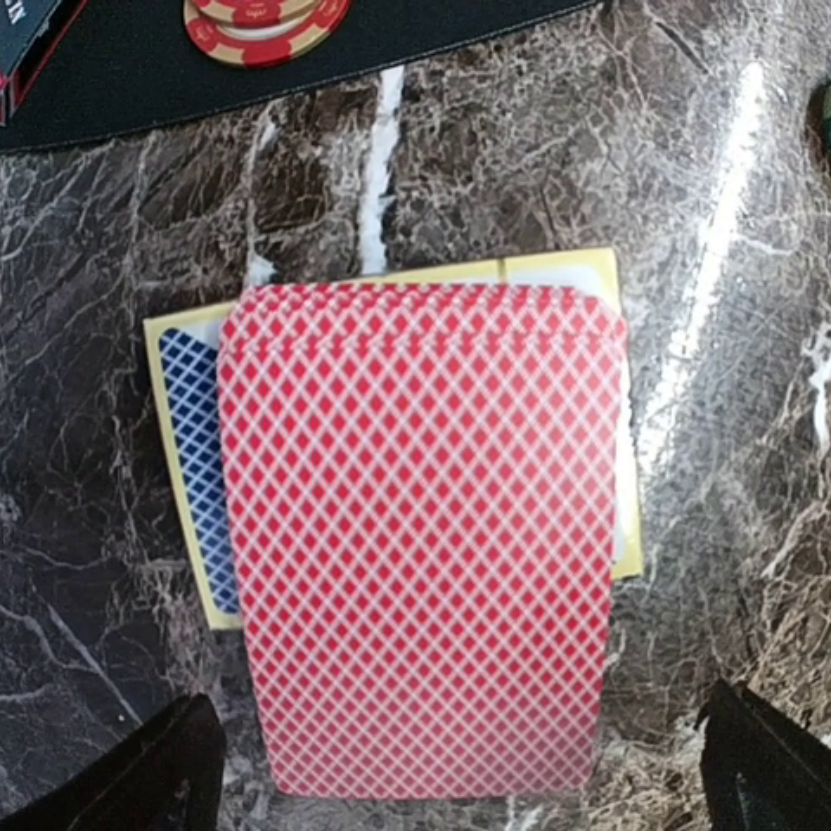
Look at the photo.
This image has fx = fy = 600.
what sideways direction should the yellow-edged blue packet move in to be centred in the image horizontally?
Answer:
Right.
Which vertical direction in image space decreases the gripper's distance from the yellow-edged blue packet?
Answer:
Up.
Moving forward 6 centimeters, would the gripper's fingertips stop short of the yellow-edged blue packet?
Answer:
No.
